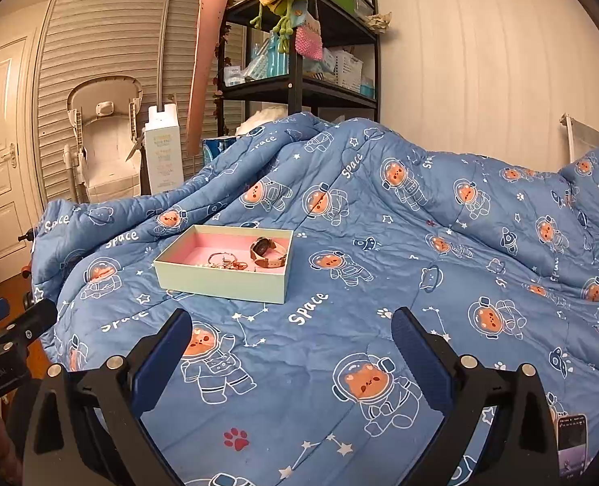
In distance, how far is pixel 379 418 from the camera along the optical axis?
0.596ft

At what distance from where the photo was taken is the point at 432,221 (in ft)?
1.740

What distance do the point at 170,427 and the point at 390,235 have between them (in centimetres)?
50.8

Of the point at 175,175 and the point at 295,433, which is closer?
the point at 295,433

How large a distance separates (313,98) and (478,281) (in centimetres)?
110.5

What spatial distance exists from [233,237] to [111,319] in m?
0.268

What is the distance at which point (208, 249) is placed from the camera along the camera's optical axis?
0.466m

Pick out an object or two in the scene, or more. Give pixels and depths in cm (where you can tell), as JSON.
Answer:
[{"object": "pale green box", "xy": [218, 282], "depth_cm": 32.7}, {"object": "phone", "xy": [572, 441]}, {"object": "blue space-print quilt", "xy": [372, 260], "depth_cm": 44.5}, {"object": "wristwatch", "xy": [266, 251]}]

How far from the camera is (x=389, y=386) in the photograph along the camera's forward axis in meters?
0.217

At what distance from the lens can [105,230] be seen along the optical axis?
0.381 meters

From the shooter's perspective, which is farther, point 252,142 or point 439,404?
point 252,142

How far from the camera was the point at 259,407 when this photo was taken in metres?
0.190

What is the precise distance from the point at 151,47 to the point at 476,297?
195.8 cm

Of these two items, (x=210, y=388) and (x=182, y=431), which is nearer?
(x=182, y=431)

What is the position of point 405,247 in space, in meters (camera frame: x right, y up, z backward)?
(0.220, -0.011, -0.486)

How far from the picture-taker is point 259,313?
317 millimetres

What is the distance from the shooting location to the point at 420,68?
3.381ft

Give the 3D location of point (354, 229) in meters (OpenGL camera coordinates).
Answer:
(0.120, 0.029, -0.533)
